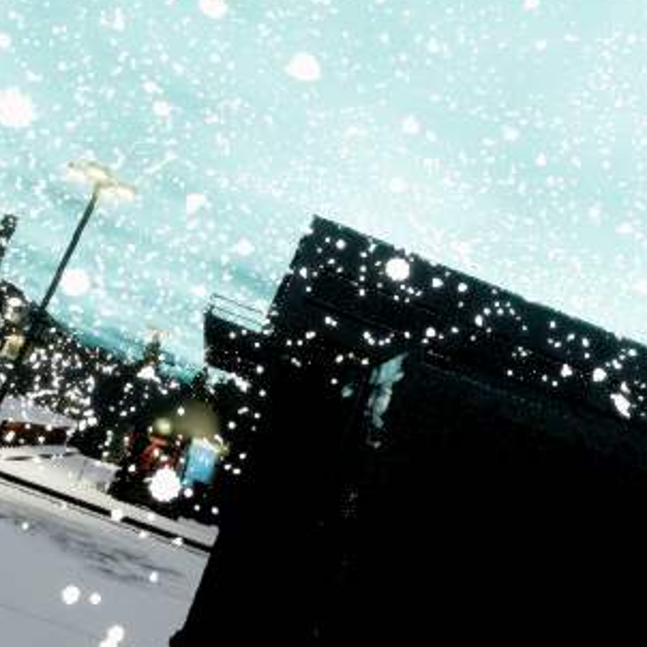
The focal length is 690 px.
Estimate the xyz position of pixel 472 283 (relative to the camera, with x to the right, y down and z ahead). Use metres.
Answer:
(7.54, -2.06, 34.96)

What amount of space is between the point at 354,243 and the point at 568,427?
102 feet

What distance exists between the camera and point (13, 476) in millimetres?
19496

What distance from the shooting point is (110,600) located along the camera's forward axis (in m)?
11.6

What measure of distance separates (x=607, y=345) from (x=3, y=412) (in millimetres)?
41082

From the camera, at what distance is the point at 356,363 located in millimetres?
33315

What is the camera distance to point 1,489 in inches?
716

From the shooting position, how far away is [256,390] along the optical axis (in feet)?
106

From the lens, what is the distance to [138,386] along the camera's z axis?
39.3 m

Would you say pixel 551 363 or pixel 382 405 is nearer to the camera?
pixel 382 405

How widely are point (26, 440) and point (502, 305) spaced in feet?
76.4

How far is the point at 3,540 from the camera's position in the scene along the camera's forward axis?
12.9m

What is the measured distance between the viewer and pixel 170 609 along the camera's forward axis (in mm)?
12535

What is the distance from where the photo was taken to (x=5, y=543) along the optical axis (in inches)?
503

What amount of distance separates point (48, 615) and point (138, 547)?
8913 mm

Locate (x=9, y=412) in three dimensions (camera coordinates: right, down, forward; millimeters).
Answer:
(-24387, 6842, 52947)

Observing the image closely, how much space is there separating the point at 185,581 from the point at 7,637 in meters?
8.11

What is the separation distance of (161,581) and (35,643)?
7.01 meters

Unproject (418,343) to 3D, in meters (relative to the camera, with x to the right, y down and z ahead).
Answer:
(0.50, 0.10, 3.60)
